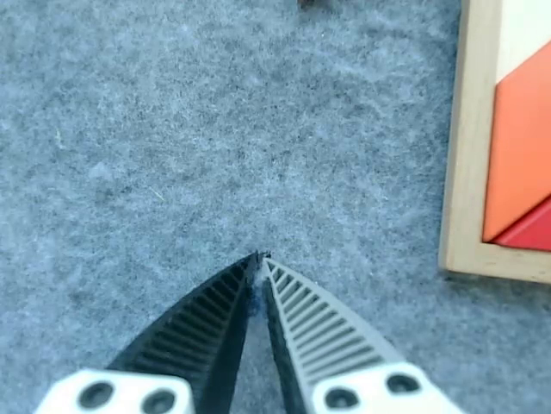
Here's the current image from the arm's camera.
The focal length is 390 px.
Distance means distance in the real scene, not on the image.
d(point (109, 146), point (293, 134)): 2.5 inches
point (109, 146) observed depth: 5.4 inches
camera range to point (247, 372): 5.0 inches
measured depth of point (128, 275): 5.3 inches
